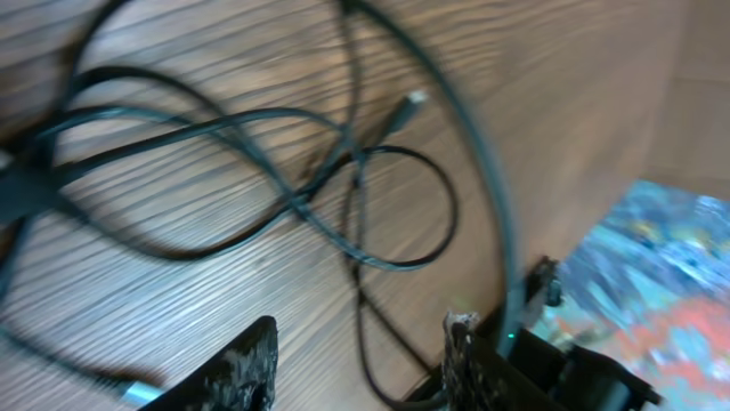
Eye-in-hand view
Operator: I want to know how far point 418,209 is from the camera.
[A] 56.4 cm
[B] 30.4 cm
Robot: B
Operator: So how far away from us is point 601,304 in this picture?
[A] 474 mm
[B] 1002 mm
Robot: B
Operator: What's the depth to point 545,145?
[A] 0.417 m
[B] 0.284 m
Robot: A
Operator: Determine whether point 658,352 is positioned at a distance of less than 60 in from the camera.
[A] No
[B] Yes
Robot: B
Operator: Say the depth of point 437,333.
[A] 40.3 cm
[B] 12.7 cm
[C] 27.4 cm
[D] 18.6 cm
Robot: A
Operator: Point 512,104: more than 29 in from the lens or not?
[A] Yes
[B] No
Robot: B
